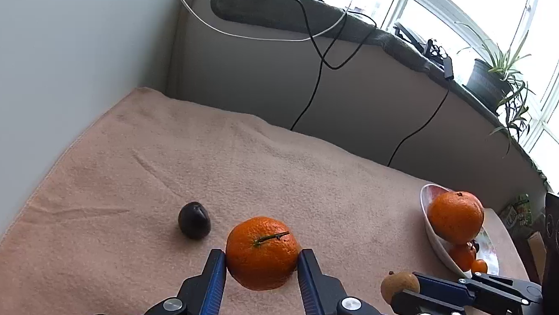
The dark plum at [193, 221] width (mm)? Roughly 24 millimetres.
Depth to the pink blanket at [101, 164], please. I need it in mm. The camera is 197 millimetres from the pink blanket at [101, 164].
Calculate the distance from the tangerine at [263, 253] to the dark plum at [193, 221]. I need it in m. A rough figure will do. 0.08 metres
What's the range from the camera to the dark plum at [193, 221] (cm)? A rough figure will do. 18 centimetres.
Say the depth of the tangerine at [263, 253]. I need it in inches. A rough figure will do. 4 inches, roughly.
